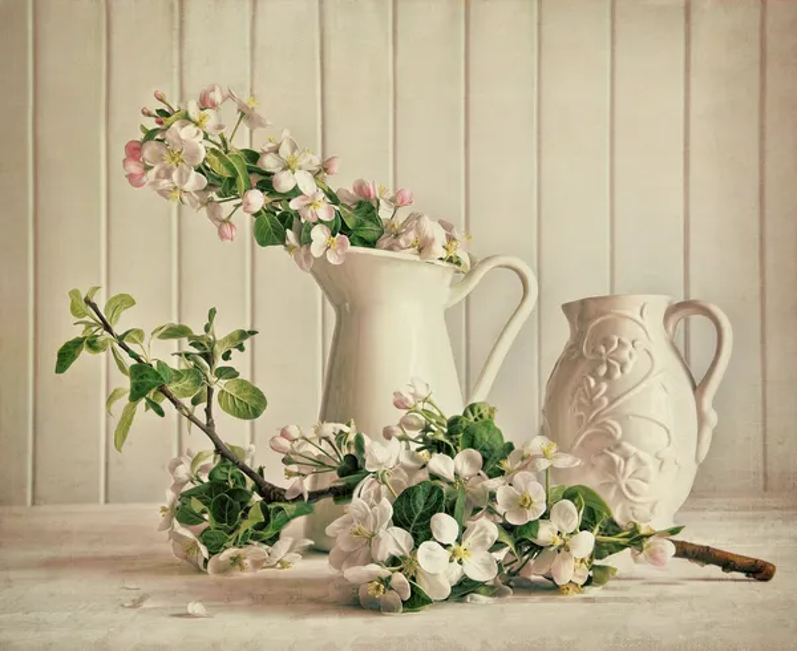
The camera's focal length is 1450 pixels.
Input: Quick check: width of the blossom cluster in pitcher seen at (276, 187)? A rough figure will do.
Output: 7 cm
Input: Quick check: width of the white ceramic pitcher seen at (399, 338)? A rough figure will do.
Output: 13 cm
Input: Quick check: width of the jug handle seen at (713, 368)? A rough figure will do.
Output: 4 cm
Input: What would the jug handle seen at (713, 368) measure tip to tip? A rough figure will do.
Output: 10 cm
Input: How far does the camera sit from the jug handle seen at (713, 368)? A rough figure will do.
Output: 93 cm
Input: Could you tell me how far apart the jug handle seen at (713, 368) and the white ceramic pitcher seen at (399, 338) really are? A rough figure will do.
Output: 20 cm
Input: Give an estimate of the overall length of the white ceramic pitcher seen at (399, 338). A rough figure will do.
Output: 21 cm
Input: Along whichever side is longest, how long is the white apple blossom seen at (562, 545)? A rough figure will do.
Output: 4 cm
